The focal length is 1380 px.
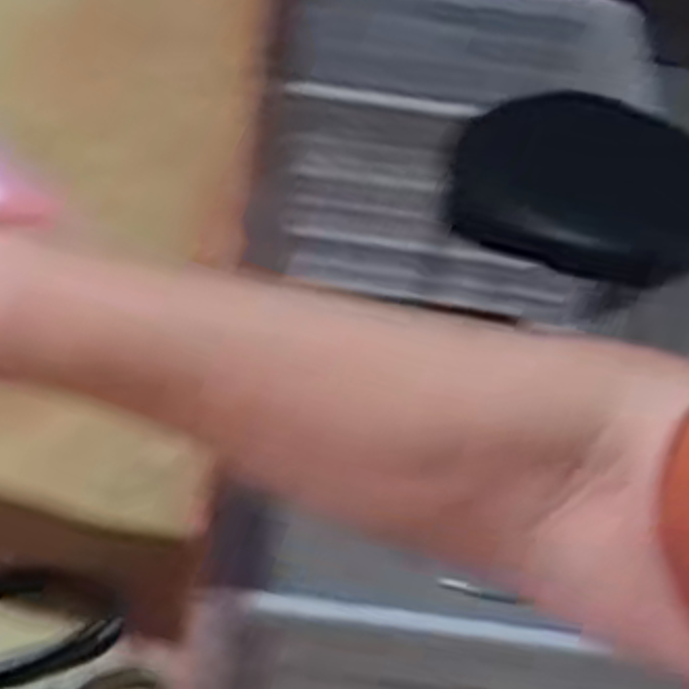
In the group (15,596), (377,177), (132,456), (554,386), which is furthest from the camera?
(377,177)

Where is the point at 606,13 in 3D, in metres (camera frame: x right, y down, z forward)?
(0.432, -0.543, 2.387)

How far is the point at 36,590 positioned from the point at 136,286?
135mm

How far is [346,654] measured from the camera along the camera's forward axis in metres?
1.13

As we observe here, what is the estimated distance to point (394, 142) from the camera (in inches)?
74.71

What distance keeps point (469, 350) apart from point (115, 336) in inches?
4.75

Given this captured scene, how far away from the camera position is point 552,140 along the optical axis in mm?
1410

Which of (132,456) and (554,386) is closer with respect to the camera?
(554,386)

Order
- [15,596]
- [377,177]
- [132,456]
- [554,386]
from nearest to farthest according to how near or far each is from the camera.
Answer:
[554,386] → [15,596] → [132,456] → [377,177]

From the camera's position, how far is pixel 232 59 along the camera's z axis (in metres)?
0.97

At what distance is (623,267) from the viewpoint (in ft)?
4.48

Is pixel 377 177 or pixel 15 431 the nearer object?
pixel 15 431

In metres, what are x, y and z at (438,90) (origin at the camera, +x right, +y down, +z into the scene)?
(0.148, -0.401, 2.271)

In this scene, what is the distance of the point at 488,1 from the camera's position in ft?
7.28

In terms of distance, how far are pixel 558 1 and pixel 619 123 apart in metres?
0.85

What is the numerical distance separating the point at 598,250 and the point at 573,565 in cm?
95.3

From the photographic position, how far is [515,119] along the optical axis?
1.45 metres

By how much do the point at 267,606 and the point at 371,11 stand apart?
1.25 m

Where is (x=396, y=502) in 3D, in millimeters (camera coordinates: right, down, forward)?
(17, 51, 445)

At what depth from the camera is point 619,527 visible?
42.0 centimetres

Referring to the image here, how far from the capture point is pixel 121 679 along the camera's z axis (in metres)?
0.48

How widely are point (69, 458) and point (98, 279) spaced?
0.442 ft

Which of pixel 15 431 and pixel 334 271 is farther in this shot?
pixel 334 271
